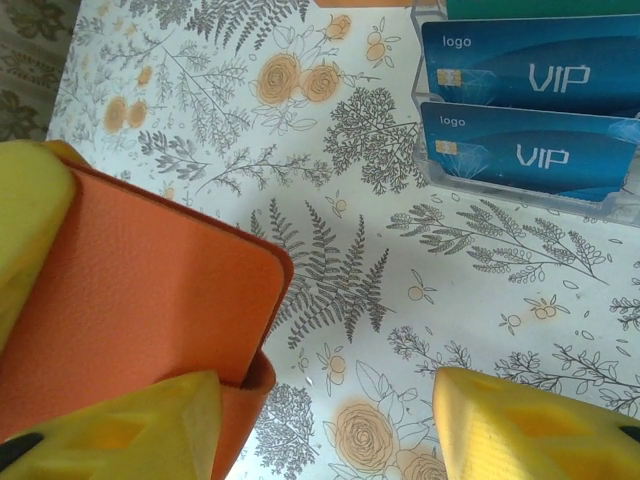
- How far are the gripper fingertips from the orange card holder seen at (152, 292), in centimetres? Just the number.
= 5.0
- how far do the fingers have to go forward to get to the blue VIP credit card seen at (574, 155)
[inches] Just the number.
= 3.6
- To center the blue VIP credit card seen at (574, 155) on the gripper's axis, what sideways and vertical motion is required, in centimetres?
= right 10.4, up 3.5
